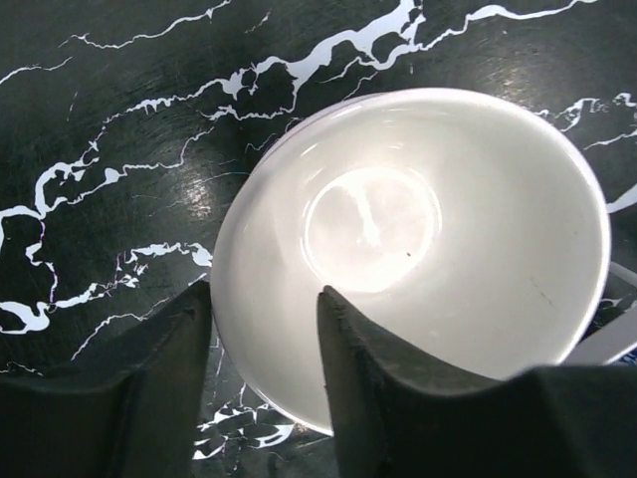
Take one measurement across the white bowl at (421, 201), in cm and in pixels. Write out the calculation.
True size ≈ 10.9 cm
Opposite edges: (214, 305), (599, 187)
Apparent size = √((599 − 214)² + (305 − 187)²) = 403 px
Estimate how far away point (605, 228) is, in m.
0.115
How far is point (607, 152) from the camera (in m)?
0.188
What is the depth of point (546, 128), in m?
0.105
